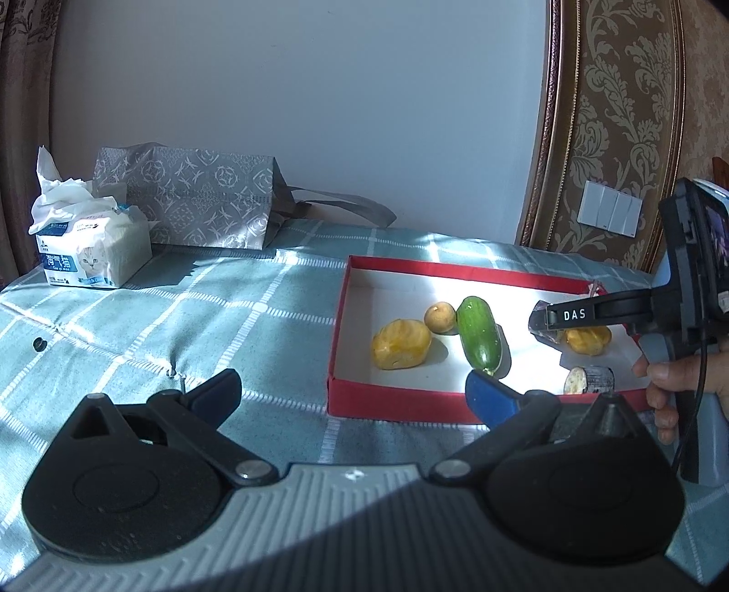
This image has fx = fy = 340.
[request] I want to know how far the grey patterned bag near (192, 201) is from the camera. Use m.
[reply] roughly 0.394 metres
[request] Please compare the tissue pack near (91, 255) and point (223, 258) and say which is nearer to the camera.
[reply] the tissue pack near (91, 255)
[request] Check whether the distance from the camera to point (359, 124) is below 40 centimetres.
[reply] no
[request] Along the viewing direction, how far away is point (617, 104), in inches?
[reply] roughly 17.6 inches
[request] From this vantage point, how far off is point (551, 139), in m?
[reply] roughly 0.495 metres
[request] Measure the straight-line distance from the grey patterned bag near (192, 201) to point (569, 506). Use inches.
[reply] roughly 18.0 inches
